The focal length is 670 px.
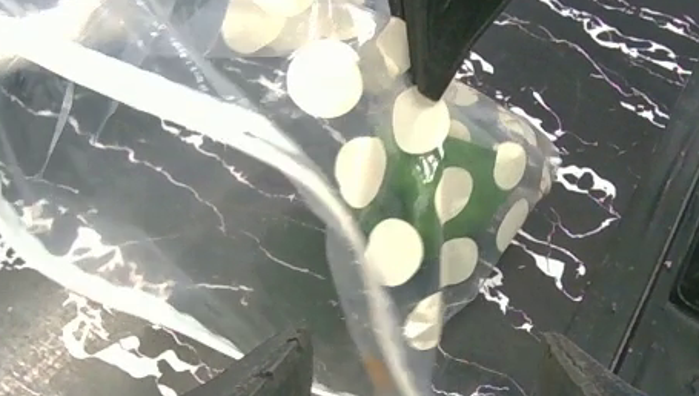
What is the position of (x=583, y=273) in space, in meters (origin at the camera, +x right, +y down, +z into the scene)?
(0.142, 0.046, 0.387)

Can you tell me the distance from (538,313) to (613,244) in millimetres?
79

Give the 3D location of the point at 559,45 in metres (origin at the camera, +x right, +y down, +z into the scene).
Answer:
(0.163, -0.117, 0.509)

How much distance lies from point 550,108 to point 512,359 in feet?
0.660

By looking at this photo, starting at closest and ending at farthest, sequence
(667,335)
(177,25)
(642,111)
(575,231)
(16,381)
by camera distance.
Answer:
(177,25)
(16,381)
(667,335)
(575,231)
(642,111)

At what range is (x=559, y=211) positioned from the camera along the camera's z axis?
414 mm

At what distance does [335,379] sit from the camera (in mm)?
322

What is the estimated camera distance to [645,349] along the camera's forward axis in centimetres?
36.3

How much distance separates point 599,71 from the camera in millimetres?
500

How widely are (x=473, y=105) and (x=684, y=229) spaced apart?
20.6cm

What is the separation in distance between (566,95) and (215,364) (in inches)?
12.18

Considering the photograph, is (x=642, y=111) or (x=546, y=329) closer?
(x=546, y=329)

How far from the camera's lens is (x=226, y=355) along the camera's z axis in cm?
33.3

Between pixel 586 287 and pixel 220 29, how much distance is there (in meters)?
0.265

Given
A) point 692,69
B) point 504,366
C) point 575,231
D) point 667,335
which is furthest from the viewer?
point 692,69

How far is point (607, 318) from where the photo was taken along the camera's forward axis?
373 millimetres

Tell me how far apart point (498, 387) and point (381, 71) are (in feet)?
0.589

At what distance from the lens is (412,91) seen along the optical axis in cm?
27.6

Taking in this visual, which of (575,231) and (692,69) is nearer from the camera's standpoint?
(575,231)

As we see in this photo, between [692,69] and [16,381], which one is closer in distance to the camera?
[16,381]

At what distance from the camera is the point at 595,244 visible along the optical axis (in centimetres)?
40.1

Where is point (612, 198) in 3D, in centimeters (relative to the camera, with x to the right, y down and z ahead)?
(17.5, 0.0, 42.5)

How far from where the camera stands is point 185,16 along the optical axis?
22.3 cm
